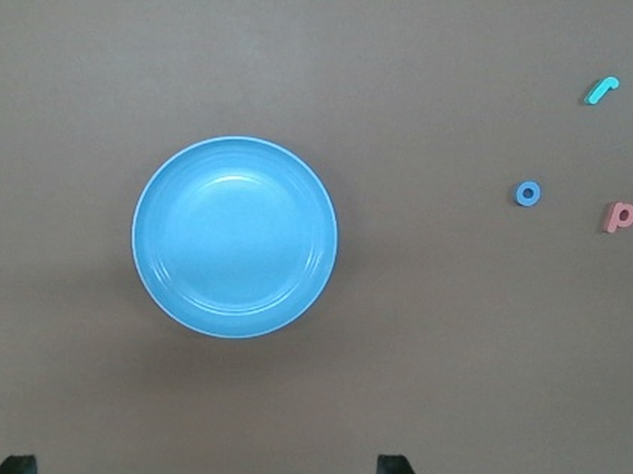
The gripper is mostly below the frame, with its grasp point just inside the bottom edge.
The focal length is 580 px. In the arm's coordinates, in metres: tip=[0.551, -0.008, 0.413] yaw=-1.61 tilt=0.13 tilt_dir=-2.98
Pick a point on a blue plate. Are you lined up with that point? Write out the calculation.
Blue plate: at (234, 215)
Where the gripper would land: (223, 224)
Offset right in the picture ~ 0.012 m
Offset up in the picture ~ 0.009 m
Picture right, in the arm's axes = (cos(yaw), sin(yaw)) = (cos(-1.61), sin(-1.61)) = (-0.039, -0.999)
Picture up, in the arm's axes = (-sin(yaw), cos(yaw)) = (0.999, -0.039)
Move = offset right * picture right + offset up * picture up = 0.012 * (-0.039, -0.999) + 0.009 * (0.999, -0.039) = (0.009, -0.012) m
New position = tip + move = (0.551, -0.008) + (0.009, -0.012) = (0.560, -0.020) m
Distance to move = sqrt(0.009**2 + (-0.012)**2) = 0.015 m
Lined up (within 0.02 m)? 0.015 < 0.02, so yes
